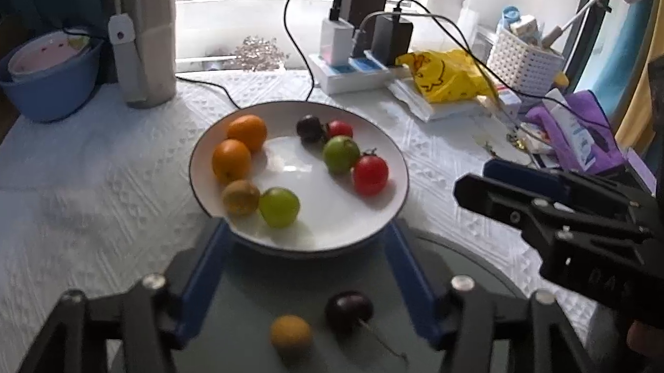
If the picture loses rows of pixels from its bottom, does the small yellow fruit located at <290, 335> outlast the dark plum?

No

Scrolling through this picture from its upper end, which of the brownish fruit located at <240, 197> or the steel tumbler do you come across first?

The steel tumbler

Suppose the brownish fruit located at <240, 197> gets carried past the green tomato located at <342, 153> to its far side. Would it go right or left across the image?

Right

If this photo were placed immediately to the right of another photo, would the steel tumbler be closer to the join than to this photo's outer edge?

Yes

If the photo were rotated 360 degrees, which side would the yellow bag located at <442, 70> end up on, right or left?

Right

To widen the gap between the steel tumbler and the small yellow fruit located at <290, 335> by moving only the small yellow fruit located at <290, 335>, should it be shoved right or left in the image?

Right

